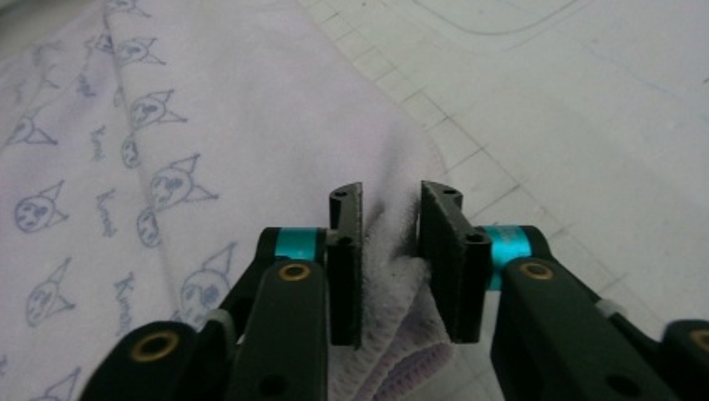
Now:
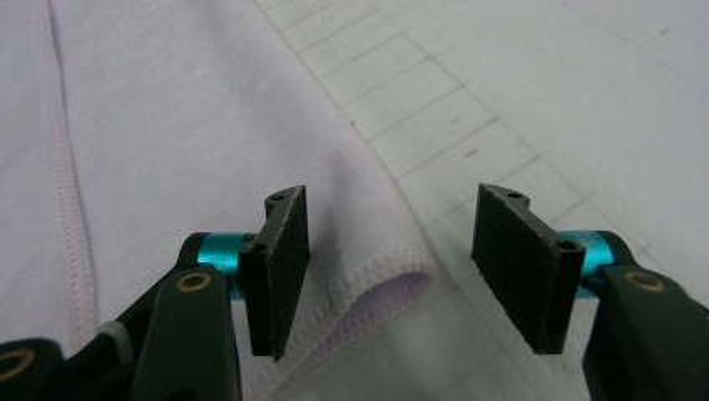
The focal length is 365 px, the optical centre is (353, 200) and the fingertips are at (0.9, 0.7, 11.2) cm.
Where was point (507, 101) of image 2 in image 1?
[530, 165]
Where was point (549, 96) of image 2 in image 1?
[576, 159]
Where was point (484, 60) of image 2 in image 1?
[505, 120]
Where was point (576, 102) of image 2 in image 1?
[605, 166]
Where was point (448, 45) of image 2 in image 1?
[467, 104]
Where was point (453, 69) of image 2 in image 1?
[473, 130]
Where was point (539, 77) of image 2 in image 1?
[564, 138]
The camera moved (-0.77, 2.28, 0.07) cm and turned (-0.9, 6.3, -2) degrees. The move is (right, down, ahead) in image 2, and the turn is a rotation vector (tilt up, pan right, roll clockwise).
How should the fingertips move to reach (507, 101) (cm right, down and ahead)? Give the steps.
Match in image 1: (530, 165)
Lens distortion: small
With the camera's turn undone = (530, 165) rotated by (0.9, -6.3, 2) degrees = (484, 166)
Parallax in y = 166 - 101 = 65 px
Pixels from centre = 166 - 200 = -34 px
Depth = (focal length · move down - pixels from centre · move ahead) / parallax = (365 · 2.28 - (-34) · 0.07) / 65 = (832.2 - (-2.38)) / 65 = 834.58 / 65 = 12.8 cm
Right of the camera = (x - centre x) · depth / focal length = (507 - 353) · 12.8 / 365 = 5.4 cm
Down from the camera = (y - centre y) · depth / focal length = (101 - 200) · 12.8 / 365 = -3.5 cm
From the fingertips = (right, down, depth) - fingertips = (5.4, -3.5, 12.8) - (0.9, 0.7, 11.2) = (4.5, -4.2, 1.6) cm
Would the fingertips close on that exact spot? no
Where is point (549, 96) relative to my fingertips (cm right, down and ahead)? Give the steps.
Match in image 1: (576, 159)
Lens distortion: small
With the camera's turn undone = (576, 159) rotated by (0.9, -6.3, 2) degrees = (526, 162)
Parallax in y = 162 - 96 = 66 px
Pixels from centre = 162 - 200 = -38 px
Depth = (focal length · move down - pixels from centre · move ahead) / parallax = (365 · 2.28 - (-38) · 0.07) / 66 = (832.2 - (-2.66)) / 66 = 834.86 / 66 = 12.6 cm
Right of the camera = (x - centre x) · depth / focal length = (549 - 353) · 12.6 / 365 = 6.8 cm
Down from the camera = (y - centre y) · depth / focal length = (96 - 200) · 12.6 / 365 = -3.6 cm
From the fingertips = (right, down, depth) - fingertips = (6.8, -3.6, 12.6) - (0.9, 0.7, 11.2) = (5.9, -4.3, 1.4) cm
Would the fingertips close on that exact spot? no
